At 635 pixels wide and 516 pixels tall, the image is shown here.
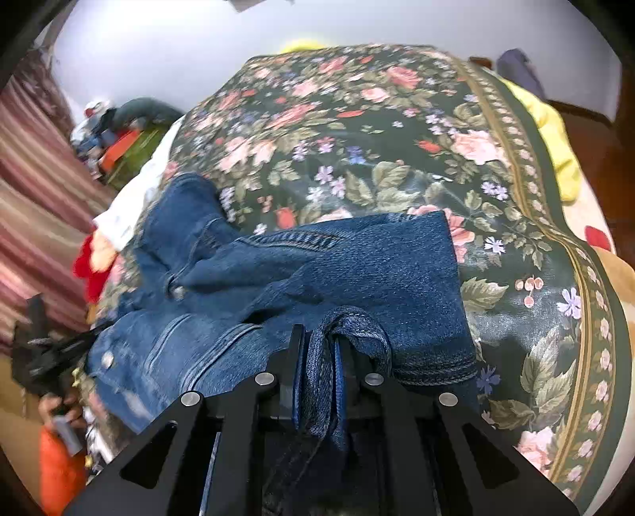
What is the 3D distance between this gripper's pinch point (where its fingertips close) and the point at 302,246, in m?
0.057

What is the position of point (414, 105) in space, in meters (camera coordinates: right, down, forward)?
(0.109, -0.187, 0.221)

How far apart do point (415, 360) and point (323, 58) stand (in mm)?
580

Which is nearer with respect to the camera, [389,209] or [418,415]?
[418,415]

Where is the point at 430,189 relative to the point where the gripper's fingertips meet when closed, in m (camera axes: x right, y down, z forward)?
(0.074, -0.089, 0.020)

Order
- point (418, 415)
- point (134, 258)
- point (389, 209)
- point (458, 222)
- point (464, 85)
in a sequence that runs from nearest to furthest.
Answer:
point (418, 415) → point (458, 222) → point (389, 209) → point (464, 85) → point (134, 258)

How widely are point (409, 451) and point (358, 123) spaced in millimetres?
239

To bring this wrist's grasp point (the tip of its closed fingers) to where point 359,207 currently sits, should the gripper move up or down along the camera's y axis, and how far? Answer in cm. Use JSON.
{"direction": "up", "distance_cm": 7.9}

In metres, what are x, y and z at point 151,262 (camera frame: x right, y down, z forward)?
(-0.215, -0.006, 0.256)

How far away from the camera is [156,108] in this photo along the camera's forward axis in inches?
40.05

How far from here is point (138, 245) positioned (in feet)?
0.802

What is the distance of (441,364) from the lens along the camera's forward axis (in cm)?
9.2

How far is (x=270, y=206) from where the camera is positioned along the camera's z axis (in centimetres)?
20.4

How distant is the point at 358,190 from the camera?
0.172m

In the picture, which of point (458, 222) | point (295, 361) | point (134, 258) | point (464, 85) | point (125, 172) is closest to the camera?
point (295, 361)

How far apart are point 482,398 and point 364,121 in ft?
0.792

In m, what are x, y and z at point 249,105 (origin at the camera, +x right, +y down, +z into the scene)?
(-0.149, -0.341, 0.418)

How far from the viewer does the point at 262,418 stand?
6.2 cm

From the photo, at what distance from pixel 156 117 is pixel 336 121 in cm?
159.6

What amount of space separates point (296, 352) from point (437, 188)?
0.450ft

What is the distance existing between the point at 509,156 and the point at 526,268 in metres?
0.137

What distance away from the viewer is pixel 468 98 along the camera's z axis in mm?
206

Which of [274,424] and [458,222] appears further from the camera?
[458,222]

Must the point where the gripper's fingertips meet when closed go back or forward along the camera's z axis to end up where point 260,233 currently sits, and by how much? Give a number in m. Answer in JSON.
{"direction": "forward", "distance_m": 0.076}

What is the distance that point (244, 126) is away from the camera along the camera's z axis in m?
0.414

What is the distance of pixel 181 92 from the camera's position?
3.437 ft
